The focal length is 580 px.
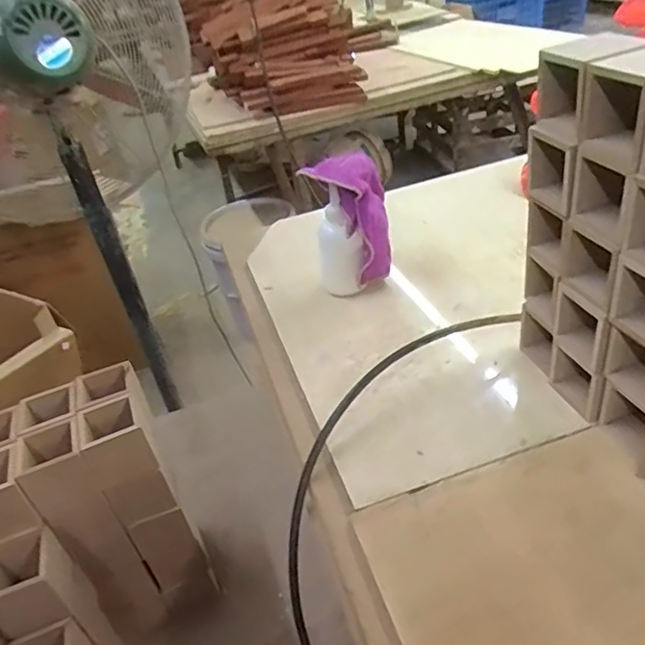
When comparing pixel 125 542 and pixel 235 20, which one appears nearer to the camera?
pixel 125 542

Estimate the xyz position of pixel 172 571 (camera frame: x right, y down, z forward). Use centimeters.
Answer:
(-17.4, 28.9, 67.0)

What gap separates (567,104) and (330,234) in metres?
0.315

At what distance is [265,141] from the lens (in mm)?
1574

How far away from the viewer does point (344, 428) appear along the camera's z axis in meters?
0.567

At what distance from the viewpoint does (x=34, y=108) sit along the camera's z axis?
97.6 cm

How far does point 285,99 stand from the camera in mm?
1486

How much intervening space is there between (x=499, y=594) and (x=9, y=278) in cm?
158.2

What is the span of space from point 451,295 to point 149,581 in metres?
0.494

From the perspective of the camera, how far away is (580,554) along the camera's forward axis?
433 millimetres

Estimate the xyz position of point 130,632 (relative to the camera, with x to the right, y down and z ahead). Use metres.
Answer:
(-0.221, 0.356, 0.663)

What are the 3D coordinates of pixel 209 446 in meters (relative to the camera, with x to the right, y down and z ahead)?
(-0.181, 0.198, 0.925)

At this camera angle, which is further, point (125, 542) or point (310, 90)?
point (310, 90)

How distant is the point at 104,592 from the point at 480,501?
431 mm

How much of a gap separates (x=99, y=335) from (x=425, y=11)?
5.917 ft

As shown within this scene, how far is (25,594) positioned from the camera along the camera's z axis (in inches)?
20.51

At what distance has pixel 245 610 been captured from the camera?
71.5 cm

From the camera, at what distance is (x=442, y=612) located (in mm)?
418

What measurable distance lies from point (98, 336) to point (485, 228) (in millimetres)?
1360

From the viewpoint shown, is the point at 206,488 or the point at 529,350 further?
the point at 206,488

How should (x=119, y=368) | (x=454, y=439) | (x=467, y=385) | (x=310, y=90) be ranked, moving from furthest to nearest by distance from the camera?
(x=310, y=90), (x=119, y=368), (x=467, y=385), (x=454, y=439)

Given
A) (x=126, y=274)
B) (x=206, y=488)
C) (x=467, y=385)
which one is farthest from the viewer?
(x=126, y=274)

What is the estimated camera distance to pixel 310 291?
77.9 cm
